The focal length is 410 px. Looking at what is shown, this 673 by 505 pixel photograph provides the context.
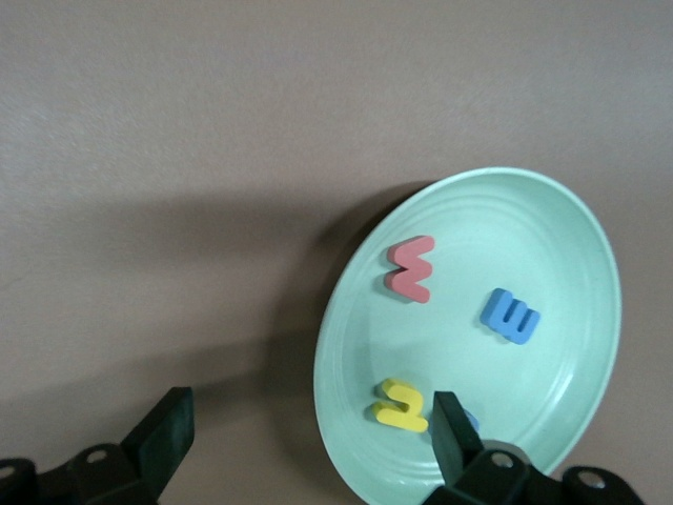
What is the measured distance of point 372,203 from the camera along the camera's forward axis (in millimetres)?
211

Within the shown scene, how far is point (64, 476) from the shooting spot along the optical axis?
4.02 inches

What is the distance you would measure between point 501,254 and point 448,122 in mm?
82

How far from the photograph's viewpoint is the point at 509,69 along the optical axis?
229mm

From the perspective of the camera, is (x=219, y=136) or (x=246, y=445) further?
(x=246, y=445)

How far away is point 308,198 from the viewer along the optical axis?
0.20 m

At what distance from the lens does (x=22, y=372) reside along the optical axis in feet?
0.55

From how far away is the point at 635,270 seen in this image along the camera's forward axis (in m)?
0.29

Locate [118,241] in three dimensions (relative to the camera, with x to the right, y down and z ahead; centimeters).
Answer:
(-9.4, -0.7, 17.2)

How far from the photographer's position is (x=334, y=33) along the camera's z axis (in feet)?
0.63

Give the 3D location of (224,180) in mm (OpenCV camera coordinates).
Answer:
(-52, -34, 183)

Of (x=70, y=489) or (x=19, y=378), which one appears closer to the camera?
(x=70, y=489)

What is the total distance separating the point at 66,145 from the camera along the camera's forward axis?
0.16m

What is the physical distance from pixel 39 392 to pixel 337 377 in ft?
0.43

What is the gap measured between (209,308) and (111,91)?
10.0cm

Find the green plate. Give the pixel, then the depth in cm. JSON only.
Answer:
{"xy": [505, 210], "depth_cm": 23.2}

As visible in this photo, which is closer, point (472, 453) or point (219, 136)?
point (472, 453)

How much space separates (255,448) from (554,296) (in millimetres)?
201
